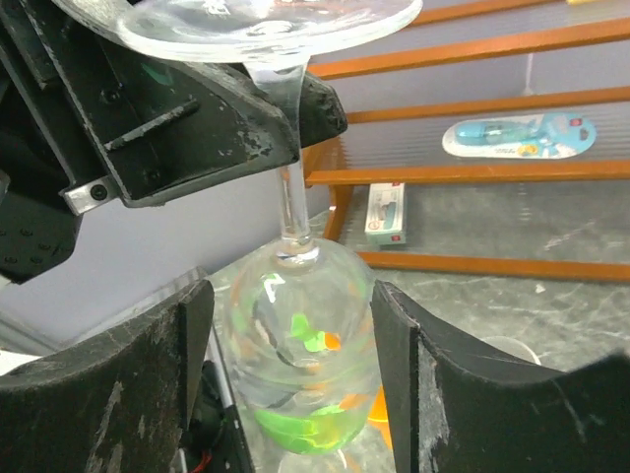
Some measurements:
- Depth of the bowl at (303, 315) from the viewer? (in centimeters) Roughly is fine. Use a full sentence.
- The camera sees the bowl at (303, 315) at a depth of 14 cm.
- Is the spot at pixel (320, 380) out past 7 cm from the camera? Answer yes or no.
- yes
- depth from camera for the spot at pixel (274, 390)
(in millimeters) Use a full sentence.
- The spot at pixel (274, 390) is at a depth of 154 mm.
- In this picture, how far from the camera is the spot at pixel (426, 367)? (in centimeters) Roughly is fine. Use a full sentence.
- The estimated depth of the spot at pixel (426, 367) from the camera is 8 cm.
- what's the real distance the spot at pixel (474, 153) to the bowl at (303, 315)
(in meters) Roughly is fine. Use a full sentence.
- The direct distance between the spot at pixel (474, 153) and the bowl at (303, 315) works out to 0.45 m.
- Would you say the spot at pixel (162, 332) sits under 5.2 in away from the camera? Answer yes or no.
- yes
